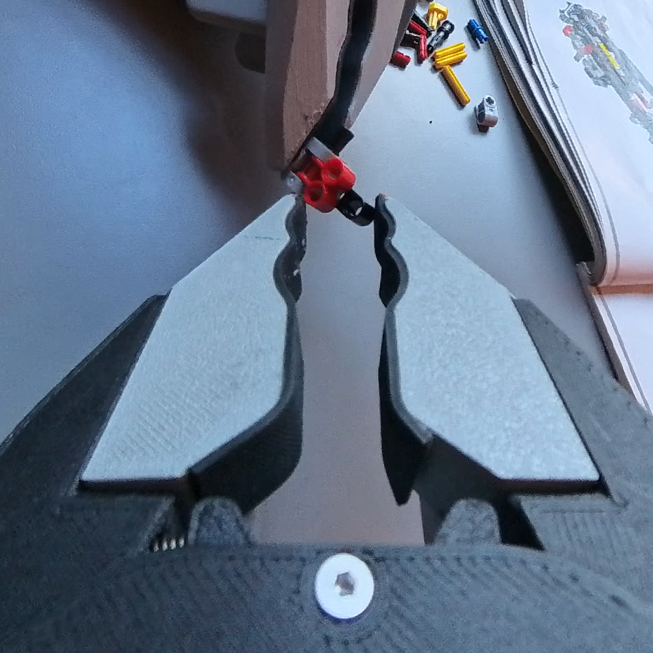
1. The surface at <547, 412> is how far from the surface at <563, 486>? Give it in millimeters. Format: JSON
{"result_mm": 11}
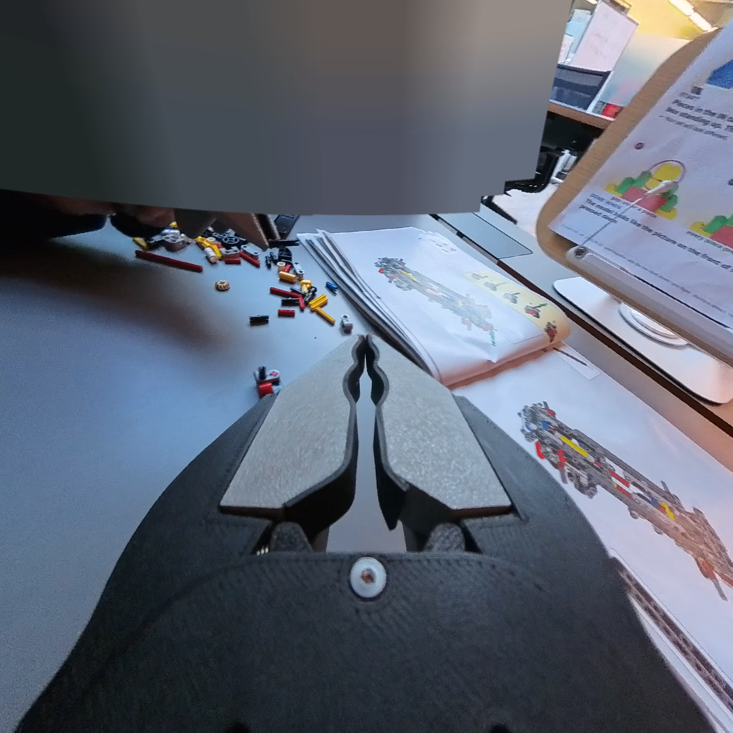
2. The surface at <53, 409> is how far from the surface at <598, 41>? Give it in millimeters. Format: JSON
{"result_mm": 4797}
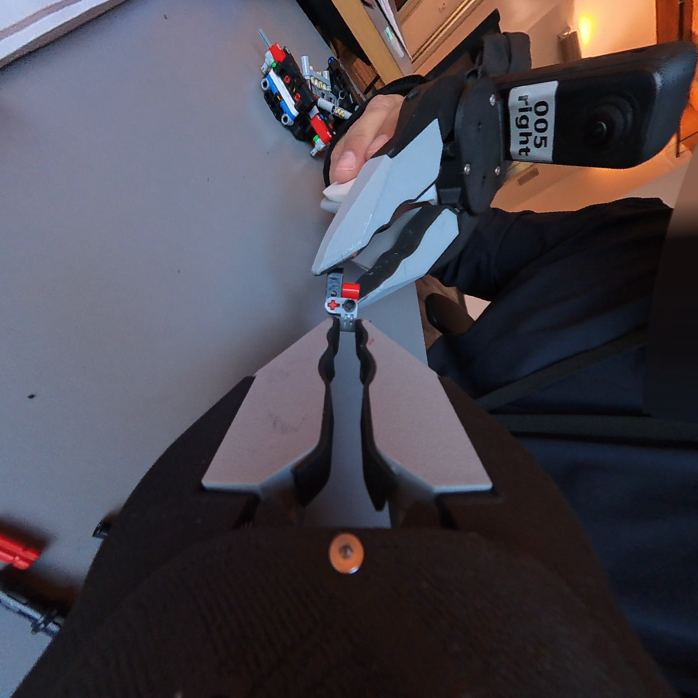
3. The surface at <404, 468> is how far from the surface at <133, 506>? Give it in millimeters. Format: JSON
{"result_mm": 58}
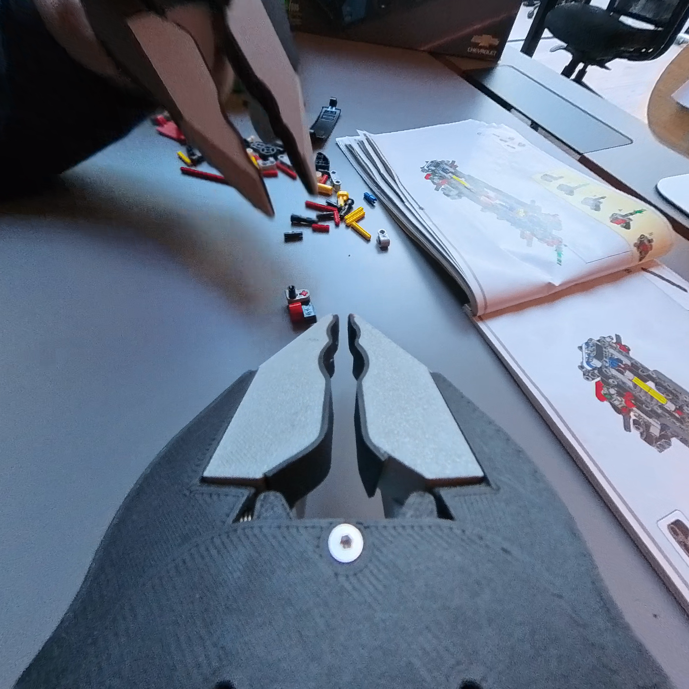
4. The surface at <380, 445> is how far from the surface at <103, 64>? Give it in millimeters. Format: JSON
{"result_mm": 287}
